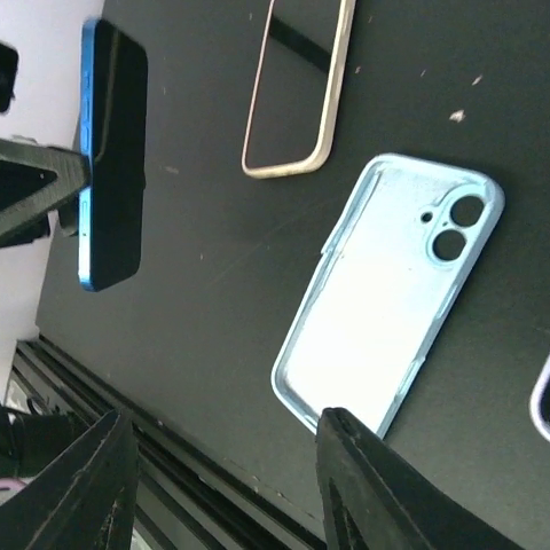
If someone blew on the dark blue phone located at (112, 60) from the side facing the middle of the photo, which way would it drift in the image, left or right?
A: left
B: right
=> A
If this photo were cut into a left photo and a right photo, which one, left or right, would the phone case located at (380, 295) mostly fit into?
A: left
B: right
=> B
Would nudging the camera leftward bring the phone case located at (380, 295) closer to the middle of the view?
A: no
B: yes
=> A
